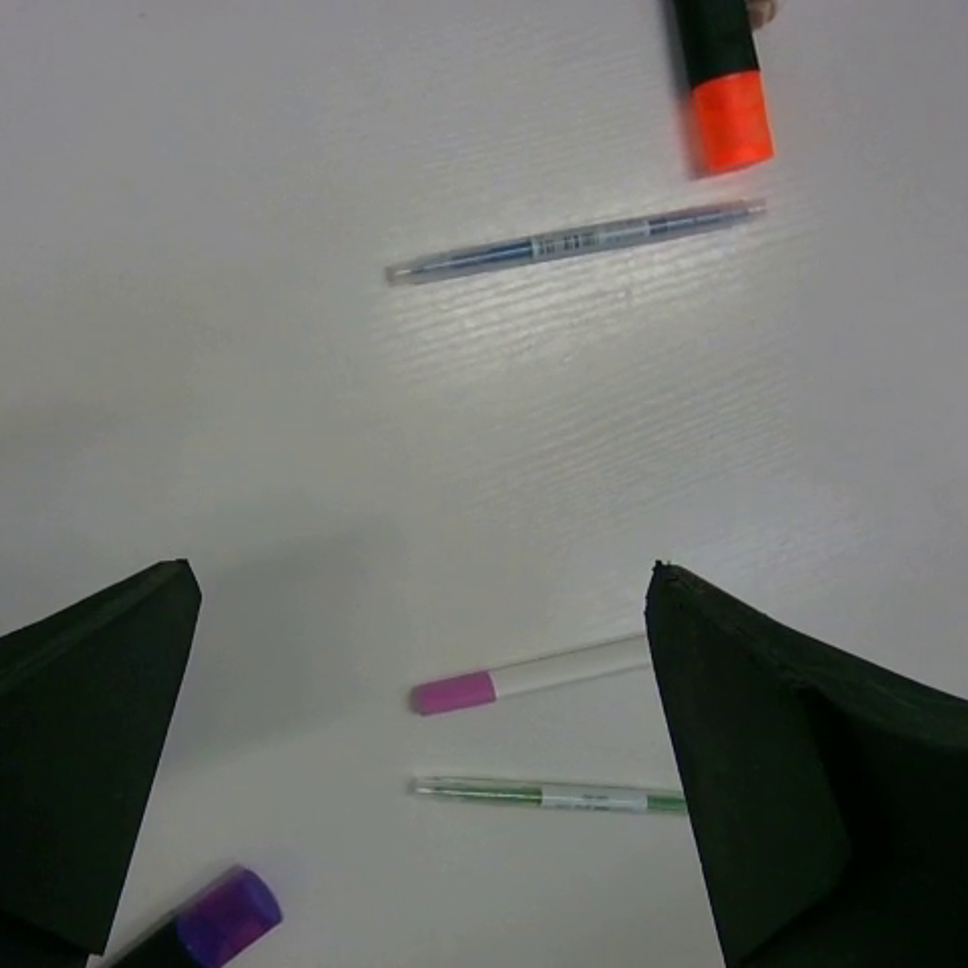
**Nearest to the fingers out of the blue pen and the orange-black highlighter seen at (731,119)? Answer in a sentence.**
I'd say the blue pen.

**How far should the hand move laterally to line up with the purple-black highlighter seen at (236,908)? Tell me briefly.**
From here, 75 millimetres left.

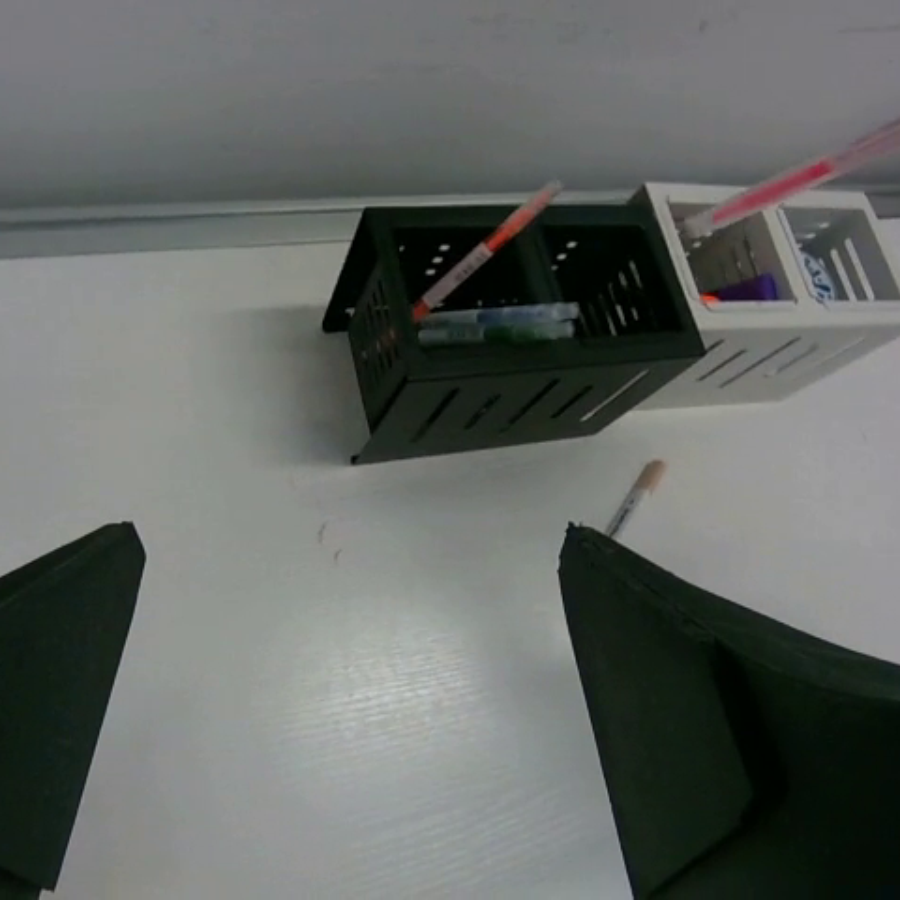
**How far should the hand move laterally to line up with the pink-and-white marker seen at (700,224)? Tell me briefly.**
From here, 228 millimetres right.

